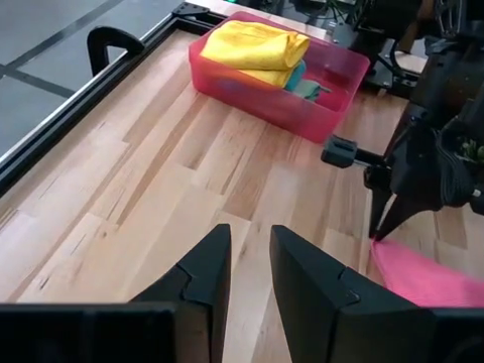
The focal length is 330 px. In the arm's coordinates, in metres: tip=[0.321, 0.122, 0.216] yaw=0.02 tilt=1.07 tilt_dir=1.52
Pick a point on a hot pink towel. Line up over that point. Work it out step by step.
Hot pink towel: pixel (417, 278)
Where the gripper would land: below the image
Gap right in the image: about 0.222 m
Gap up in the image: about 0.095 m
Image right, in the arm's axes = (cos(yaw), sin(yaw)) = (cos(0.02), sin(0.02)) = (1.000, 0.020)
Image up, in the arm's axes = (-sin(yaw), cos(yaw)) = (-0.020, 1.000)
Move = gap right * image right + gap up * image up = 0.222 * (1.000, 0.020) + 0.095 * (-0.020, 1.000) = (0.220, 0.099) m
New position = tip + move = (0.321, 0.122) + (0.220, 0.099) = (0.541, 0.221) m
Length of the move = sqrt(0.220^2 + 0.099^2) = 0.241 m
Lined up before the move (within 0.02 m)? 0.241 >= 0.02, so no
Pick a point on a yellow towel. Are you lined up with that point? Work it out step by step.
Yellow towel: pixel (262, 49)
Where the gripper would land: below the image
Gap right in the image: about 0.059 m
Gap up in the image: about 0.406 m
Image right, in the arm's axes = (cos(yaw), sin(yaw)) = (cos(0.02), sin(0.02)) = (1.000, 0.020)
Image up, in the arm's axes = (-sin(yaw), cos(yaw)) = (-0.020, 1.000)
Move = gap right * image right + gap up * image up = 0.059 * (1.000, 0.020) + 0.406 * (-0.020, 1.000) = (0.051, 0.407) m
New position = tip + move = (0.321, 0.122) + (0.051, 0.407) = (0.372, 0.529) m
Length of the move = sqrt(0.051^2 + 0.407^2) = 0.410 m
Lined up (within 0.02 m)? 0.410 >= 0.02, so no
